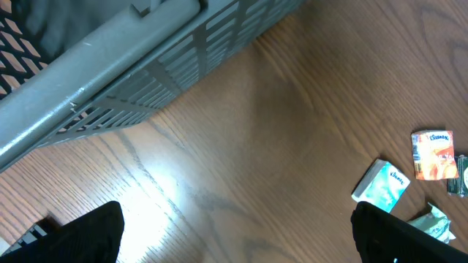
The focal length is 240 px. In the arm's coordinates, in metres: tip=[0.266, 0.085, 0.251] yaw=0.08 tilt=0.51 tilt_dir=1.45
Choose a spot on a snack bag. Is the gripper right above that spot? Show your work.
Snack bag: pixel (433, 142)
Where the gripper would land: (215, 161)
Offset right in the picture ≈ 0.325 m
Offset up in the picture ≈ 0.033 m
Picture right, in the arm's axes = (cos(yaw), sin(yaw)) = (cos(0.08), sin(0.08)) = (0.997, 0.080)
Picture up, in the arm's axes = (-sin(yaw), cos(yaw)) = (-0.080, 0.997)
Move = offset right · picture right + offset up · picture up = 0.325 · (0.997, 0.080) + 0.033 · (-0.080, 0.997) = (0.321, 0.059) m
Goal = tip + move = (0.266, 0.085) + (0.321, 0.059) = (0.587, 0.144) m
Length of the move = √(0.321² + 0.059²) = 0.326 m
Lined up (within 0.02 m)? 0.326 ≥ 0.02, so no
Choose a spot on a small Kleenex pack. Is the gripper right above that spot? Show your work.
Small Kleenex pack: pixel (384, 183)
Where the gripper would land: (215, 161)
Offset right in the picture ≈ 0.246 m
Offset up in the picture ≈ -0.029 m
Picture right, in the arm's axes = (cos(yaw), sin(yaw)) = (cos(0.08), sin(0.08)) = (0.997, 0.080)
Picture up, in the arm's axes = (-sin(yaw), cos(yaw)) = (-0.080, 0.997)
Move = offset right · picture right + offset up · picture up = 0.246 · (0.997, 0.080) + (-0.029) · (-0.080, 0.997) = (0.248, -0.009) m
Goal = tip + move = (0.266, 0.085) + (0.248, -0.009) = (0.514, 0.076) m
Length of the move = √(0.248² + (-0.009)²) = 0.248 m
Lined up (within 0.02 m)? 0.248 ≥ 0.02, so no
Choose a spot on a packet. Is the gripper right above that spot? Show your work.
Packet: pixel (433, 223)
Where the gripper would land: (215, 161)
Offset right in the picture ≈ 0.329 m
Offset up in the picture ≈ -0.090 m
Picture right, in the arm's axes = (cos(yaw), sin(yaw)) = (cos(0.08), sin(0.08)) = (0.997, 0.080)
Picture up, in the arm's axes = (-sin(yaw), cos(yaw)) = (-0.080, 0.997)
Move = offset right · picture right + offset up · picture up = 0.329 · (0.997, 0.080) + (-0.090) · (-0.080, 0.997) = (0.335, -0.063) m
Goal = tip + move = (0.266, 0.085) + (0.335, -0.063) = (0.601, 0.022) m
Length of the move = √(0.335² + (-0.063)²) = 0.341 m
Lined up (within 0.02 m)? 0.341 ≥ 0.02, so no
